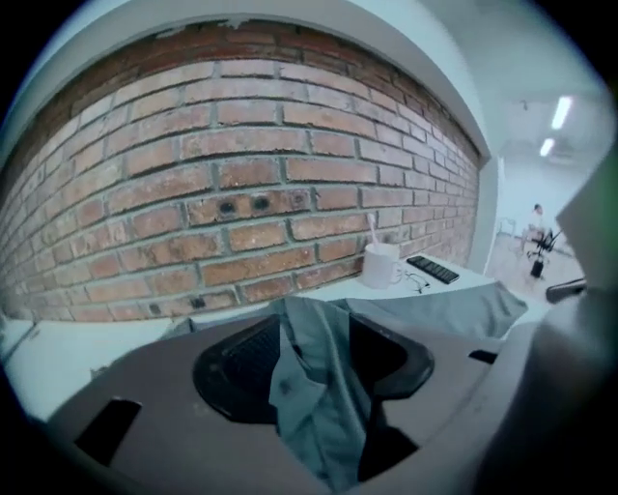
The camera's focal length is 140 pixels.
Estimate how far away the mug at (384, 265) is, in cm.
32.7
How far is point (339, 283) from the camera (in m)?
0.36
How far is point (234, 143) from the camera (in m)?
0.20
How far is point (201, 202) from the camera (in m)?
0.21
